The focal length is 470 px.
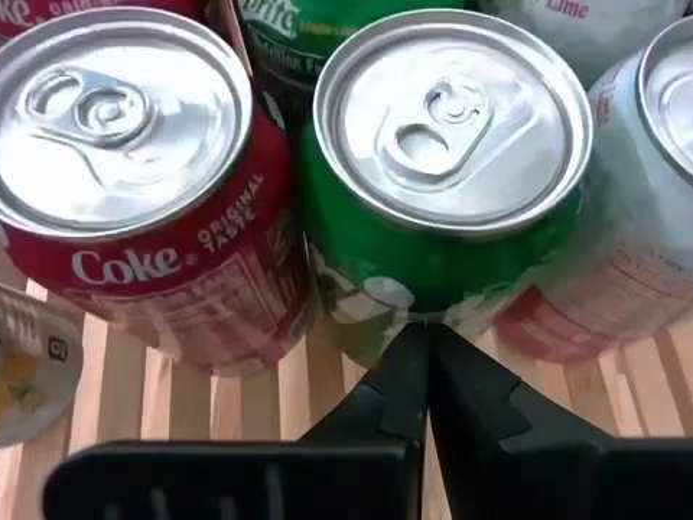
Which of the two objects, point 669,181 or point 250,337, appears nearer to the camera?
point 669,181

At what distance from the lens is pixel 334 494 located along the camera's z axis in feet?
0.119

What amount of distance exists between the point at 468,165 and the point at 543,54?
0.031 m

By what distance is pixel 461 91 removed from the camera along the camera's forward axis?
0.091m

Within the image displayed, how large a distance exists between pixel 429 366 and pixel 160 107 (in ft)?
0.230

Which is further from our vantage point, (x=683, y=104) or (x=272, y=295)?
(x=272, y=295)

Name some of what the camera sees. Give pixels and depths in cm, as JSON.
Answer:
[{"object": "green can", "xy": [448, 161], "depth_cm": 8.5}]

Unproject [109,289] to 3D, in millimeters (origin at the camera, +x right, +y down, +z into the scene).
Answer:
(-46, 6, 94)

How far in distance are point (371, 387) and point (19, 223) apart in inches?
2.57

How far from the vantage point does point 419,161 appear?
0.286ft

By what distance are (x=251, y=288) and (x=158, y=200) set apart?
1.55 inches

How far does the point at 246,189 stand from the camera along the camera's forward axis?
0.314ft

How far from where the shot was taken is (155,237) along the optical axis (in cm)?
8.8

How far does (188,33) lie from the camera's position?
0.319ft

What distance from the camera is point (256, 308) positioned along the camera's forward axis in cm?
13.0

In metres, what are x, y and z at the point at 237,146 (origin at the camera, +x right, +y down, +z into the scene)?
(-0.020, -0.021, 0.088)

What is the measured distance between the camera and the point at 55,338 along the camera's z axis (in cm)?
18.1
